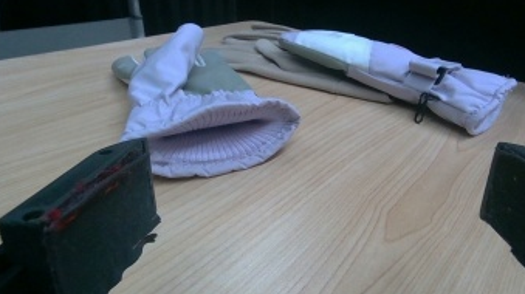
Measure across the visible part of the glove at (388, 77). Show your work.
True span ≈ 22.7 cm
Edge pixels: (282, 47), (499, 110)
Span in pixels = √((499 − 282)² + (110 − 47)²) = 226 px
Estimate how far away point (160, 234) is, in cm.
17.5
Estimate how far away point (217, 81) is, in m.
0.313
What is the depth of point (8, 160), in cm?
22.4
